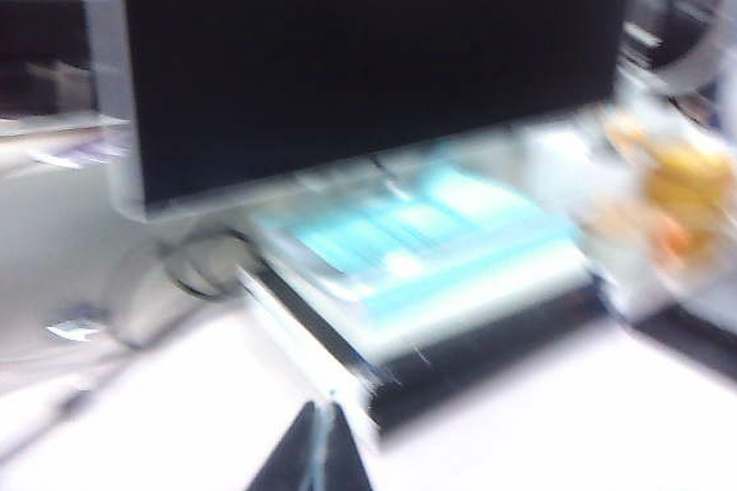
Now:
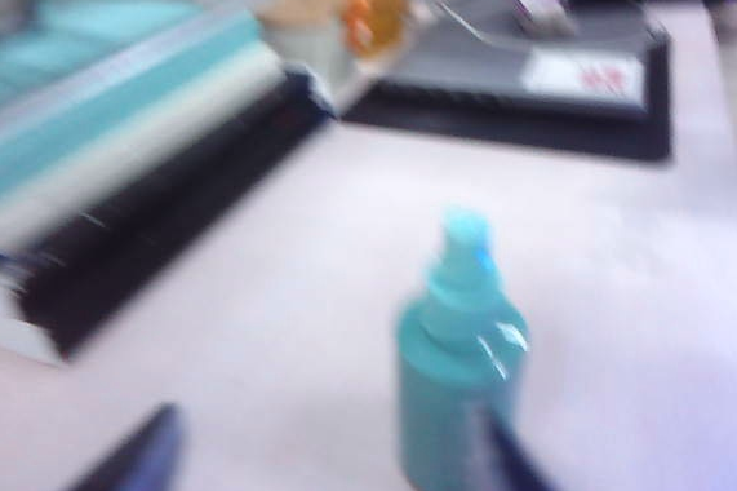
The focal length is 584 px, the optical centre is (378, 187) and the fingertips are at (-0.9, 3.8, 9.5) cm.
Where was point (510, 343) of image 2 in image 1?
out of view
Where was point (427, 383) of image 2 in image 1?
out of view
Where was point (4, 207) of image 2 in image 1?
[377, 332]
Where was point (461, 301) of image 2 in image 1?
out of view
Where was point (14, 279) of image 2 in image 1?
[371, 384]
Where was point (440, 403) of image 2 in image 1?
out of view
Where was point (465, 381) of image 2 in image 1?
out of view
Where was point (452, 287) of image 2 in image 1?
out of view
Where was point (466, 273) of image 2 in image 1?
out of view
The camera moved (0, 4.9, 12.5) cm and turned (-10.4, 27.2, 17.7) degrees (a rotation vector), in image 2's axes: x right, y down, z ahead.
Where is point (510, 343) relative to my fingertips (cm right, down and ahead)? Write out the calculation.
Match in image 1: out of view, so can't triangulate
Depth ~ 19.8 cm
Right of the camera = (x - centre x) * depth / focal length = (510 - 378) * 19.8 / 584 = 4.5 cm
Down from the camera = (y - centre y) * depth / focal length = (343 - 187) * 19.8 / 584 = 5.3 cm
From the fingertips = (right, down, depth) - fingertips = (4.5, 5.3, 19.8) - (-0.9, 3.8, 9.5) = (5.4, 1.5, 10.3) cm
Between the fingers? no
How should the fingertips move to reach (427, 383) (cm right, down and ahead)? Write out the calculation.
Match in image 1: out of view, so can't triangulate
Depth ~ 19.5 cm
Right of the camera = (x - centre x) * depth / focal length = (427 - 378) * 19.5 / 584 = 1.6 cm
Down from the camera = (y - centre y) * depth / focal length = (383 - 187) * 19.5 / 584 = 6.5 cm
From the fingertips = (right, down, depth) - fingertips = (1.6, 6.5, 19.5) - (-0.9, 3.8, 9.5) = (2.5, 2.7, 10.0) cm
Between the fingers? no
